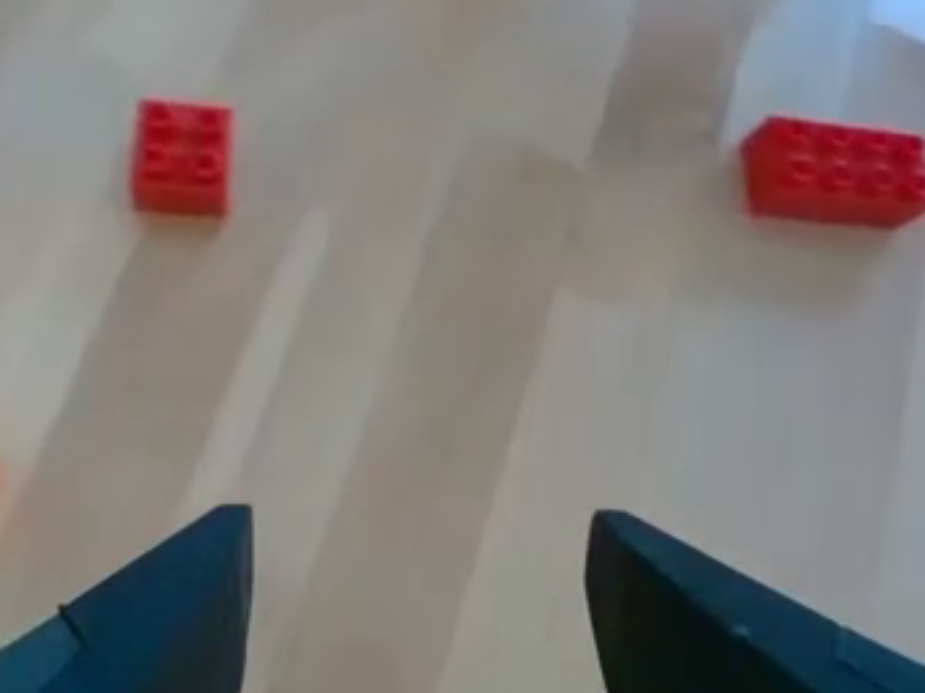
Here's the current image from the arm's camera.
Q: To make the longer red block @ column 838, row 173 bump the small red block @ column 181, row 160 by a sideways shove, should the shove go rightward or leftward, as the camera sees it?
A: leftward
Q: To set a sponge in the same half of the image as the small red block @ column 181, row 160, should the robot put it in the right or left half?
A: left
